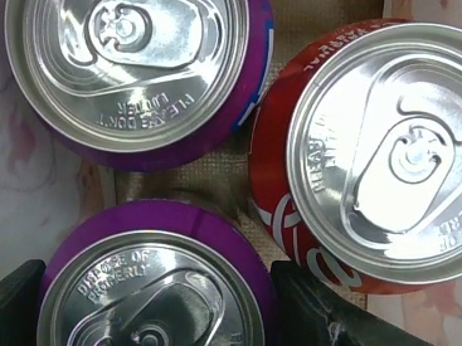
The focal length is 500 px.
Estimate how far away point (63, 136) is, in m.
0.112
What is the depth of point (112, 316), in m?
0.110
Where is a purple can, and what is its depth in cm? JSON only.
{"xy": [140, 15], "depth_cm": 10.4}
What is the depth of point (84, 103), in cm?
10.9
